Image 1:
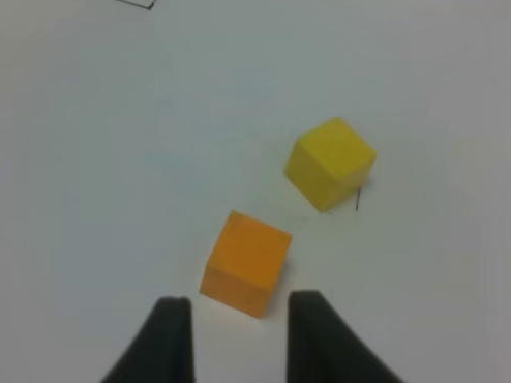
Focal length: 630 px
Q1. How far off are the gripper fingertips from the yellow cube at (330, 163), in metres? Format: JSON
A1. {"answer_m": 0.300}

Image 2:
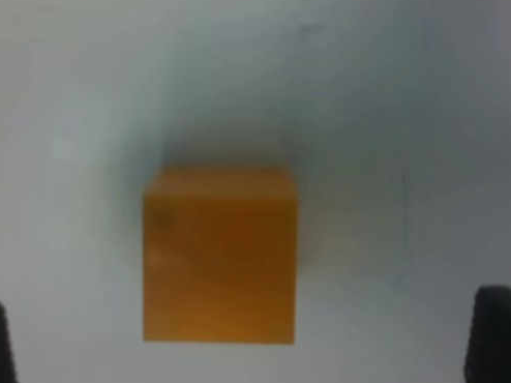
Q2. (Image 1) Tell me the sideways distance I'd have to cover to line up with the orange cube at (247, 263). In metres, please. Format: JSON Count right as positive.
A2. {"right_m": 0.024}

